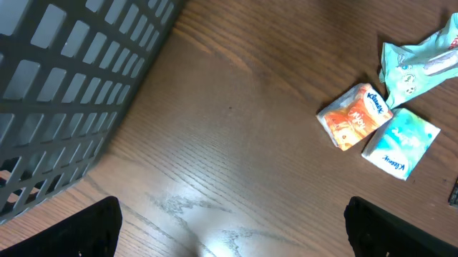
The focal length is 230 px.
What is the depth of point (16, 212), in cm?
19.2
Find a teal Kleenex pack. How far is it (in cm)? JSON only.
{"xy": [401, 141], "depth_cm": 27.2}
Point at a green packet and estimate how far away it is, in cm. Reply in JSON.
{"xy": [418, 65], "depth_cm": 26.2}
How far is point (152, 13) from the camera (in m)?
0.23
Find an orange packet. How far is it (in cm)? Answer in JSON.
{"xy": [358, 113], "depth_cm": 27.1}
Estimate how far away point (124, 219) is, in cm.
32.8
